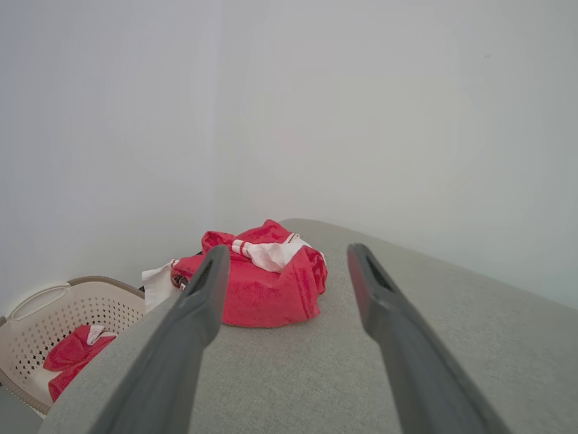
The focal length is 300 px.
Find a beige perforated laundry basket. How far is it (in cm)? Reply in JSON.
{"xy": [56, 319], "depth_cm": 59.7}
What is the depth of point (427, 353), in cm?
6.3
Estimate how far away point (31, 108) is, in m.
0.45
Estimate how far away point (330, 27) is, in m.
0.60
